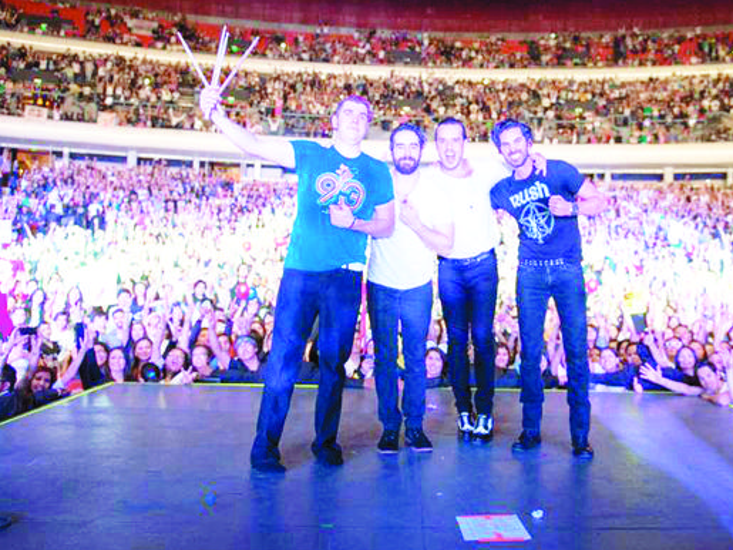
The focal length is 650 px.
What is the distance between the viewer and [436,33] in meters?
23.2

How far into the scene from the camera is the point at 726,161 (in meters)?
19.0

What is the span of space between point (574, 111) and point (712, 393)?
58.4 ft

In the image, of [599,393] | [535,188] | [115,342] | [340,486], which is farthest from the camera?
[115,342]

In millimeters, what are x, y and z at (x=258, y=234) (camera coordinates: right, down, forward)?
(-2000, -764, 12334)

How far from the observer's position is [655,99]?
20.1 metres

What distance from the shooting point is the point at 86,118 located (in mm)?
18644

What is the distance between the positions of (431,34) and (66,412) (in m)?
21.9

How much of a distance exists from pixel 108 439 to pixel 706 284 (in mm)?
8633

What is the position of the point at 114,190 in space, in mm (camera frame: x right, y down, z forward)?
(-5596, -1904, 15006)

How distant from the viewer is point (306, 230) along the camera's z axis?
280 centimetres

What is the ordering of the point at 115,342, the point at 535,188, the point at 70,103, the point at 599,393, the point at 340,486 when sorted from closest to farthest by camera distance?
the point at 340,486 → the point at 535,188 → the point at 599,393 → the point at 115,342 → the point at 70,103

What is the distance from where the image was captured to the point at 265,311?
713 centimetres

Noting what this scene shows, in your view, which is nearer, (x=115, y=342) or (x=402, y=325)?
(x=402, y=325)

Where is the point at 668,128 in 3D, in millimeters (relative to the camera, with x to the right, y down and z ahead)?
(9196, -4449, 18994)

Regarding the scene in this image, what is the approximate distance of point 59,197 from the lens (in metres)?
13.7

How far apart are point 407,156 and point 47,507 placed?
6.31ft

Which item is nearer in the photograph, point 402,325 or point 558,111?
point 402,325

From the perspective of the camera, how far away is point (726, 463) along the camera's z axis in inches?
109

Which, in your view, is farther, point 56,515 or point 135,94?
point 135,94

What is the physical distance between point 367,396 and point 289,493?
1.92 metres

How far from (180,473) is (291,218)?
38.5 feet

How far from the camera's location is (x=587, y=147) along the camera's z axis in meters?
19.4
